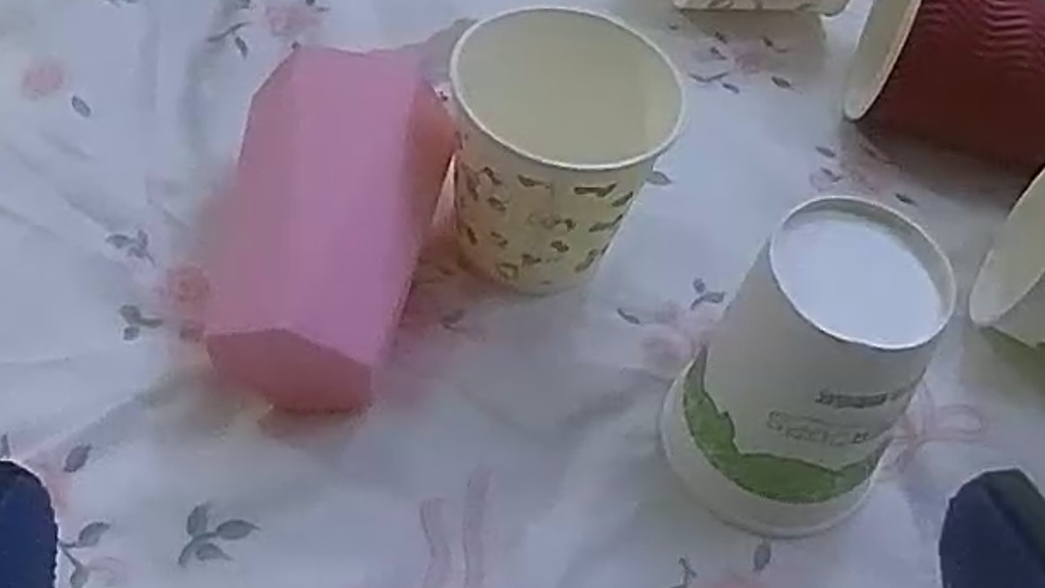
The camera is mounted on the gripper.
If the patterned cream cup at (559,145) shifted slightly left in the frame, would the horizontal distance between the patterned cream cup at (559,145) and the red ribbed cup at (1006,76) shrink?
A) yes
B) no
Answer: B
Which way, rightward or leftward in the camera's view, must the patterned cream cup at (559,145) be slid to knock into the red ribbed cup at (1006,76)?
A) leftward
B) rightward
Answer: B
